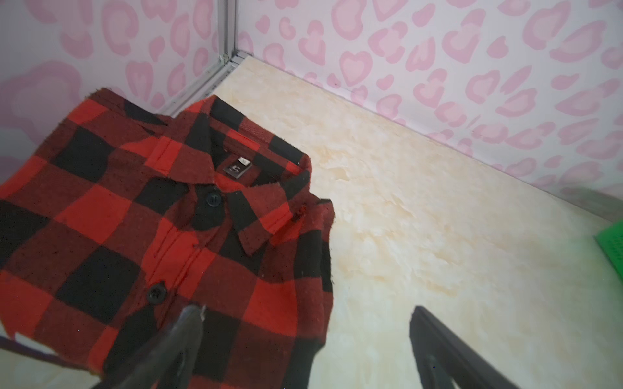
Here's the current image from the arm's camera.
<question>Can you see if the folded red-and-black flannel at column 161, row 236 is left of the fingertips?</question>
<answer>yes</answer>
<question>how far do the fingers have to go forward to get to the folded red-and-black flannel at column 161, row 236</question>
<answer>It's 3.5 in.</answer>
